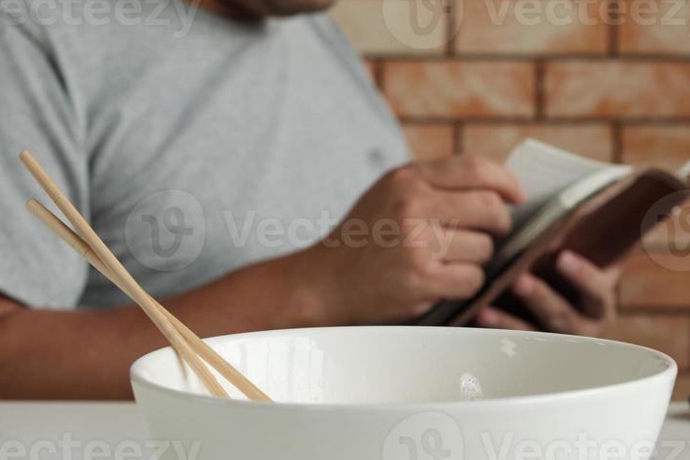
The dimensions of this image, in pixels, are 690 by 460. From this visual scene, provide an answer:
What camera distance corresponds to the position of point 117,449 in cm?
76

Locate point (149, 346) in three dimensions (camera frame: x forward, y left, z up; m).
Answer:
(1.15, 0.17, -0.10)

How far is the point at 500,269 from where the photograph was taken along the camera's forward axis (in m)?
1.21

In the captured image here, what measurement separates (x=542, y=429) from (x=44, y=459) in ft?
1.36

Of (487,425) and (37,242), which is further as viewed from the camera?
(37,242)

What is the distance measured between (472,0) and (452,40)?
7 cm

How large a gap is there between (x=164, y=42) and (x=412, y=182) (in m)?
0.41

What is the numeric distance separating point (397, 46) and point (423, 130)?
0.46 ft

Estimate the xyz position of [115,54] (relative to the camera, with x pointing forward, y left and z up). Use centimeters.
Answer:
(138, 23, 18)

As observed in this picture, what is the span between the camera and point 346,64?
1.76 meters

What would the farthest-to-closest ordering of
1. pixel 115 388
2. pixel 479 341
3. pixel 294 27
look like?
1. pixel 294 27
2. pixel 115 388
3. pixel 479 341

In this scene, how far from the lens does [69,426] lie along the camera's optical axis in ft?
2.72

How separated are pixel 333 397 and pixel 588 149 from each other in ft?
5.13

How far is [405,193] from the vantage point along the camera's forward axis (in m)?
1.15

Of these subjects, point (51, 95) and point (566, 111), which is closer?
point (51, 95)

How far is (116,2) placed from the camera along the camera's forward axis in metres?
1.44

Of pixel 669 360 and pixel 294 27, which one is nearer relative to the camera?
pixel 669 360

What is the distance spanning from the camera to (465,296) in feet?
3.90

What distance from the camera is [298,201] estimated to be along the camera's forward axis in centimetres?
149

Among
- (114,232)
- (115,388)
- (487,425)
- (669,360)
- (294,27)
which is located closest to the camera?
(487,425)

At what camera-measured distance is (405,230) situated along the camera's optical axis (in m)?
1.14

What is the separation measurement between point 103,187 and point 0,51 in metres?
0.17

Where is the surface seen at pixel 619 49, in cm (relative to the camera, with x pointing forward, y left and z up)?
(207, -44, 29)
